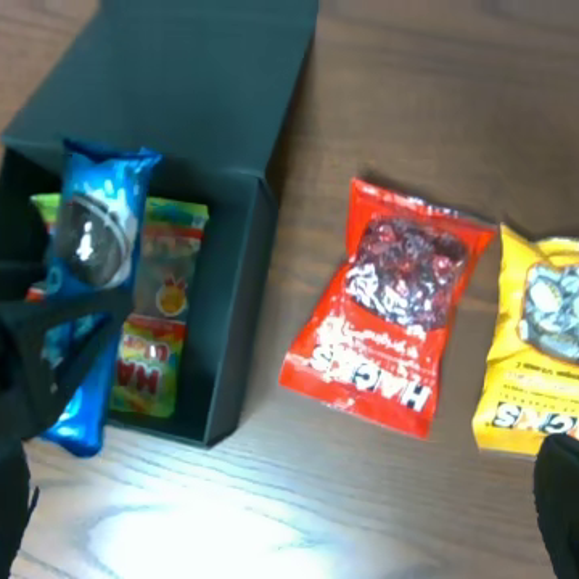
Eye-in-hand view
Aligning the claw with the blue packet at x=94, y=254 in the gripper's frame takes 94 millimeters left and 26 millimeters down.
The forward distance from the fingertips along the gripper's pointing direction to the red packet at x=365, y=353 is 252 millimeters.
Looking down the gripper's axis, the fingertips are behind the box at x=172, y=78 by 368 millimeters.
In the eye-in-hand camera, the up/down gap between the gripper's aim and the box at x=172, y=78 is 51 millimeters up.
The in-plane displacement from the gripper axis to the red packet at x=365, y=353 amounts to 65 millimeters right and 129 millimeters down.
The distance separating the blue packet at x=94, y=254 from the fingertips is 204 millimeters.
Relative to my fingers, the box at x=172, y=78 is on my left.
